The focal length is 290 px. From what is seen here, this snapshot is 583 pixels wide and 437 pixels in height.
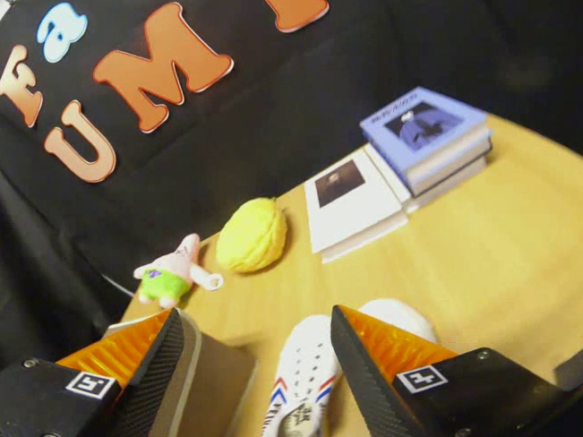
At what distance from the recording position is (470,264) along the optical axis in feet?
1.02

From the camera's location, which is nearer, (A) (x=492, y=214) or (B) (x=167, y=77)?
(A) (x=492, y=214)

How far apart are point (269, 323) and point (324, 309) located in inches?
3.95

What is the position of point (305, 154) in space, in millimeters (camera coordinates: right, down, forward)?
(42, -203, 798)

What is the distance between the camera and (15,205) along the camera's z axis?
806 mm

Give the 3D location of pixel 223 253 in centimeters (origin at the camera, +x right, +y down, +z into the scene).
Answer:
(-13.0, 8.1, 55.6)

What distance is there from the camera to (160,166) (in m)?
0.83

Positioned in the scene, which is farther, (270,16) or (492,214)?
(270,16)

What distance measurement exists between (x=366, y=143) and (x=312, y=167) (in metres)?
0.17

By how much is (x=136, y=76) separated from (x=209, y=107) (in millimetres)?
247

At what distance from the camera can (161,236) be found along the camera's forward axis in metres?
1.00

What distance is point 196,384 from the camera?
283 millimetres

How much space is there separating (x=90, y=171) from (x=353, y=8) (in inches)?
39.97

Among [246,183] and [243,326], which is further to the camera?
[246,183]

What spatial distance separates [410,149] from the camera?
0.40 metres

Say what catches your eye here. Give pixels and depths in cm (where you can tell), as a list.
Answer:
- wooden table [526,259]
- box [203,402]: 27.7 cm

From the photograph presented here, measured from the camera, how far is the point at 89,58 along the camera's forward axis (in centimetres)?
59.7

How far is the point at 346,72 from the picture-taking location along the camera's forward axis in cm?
65.6
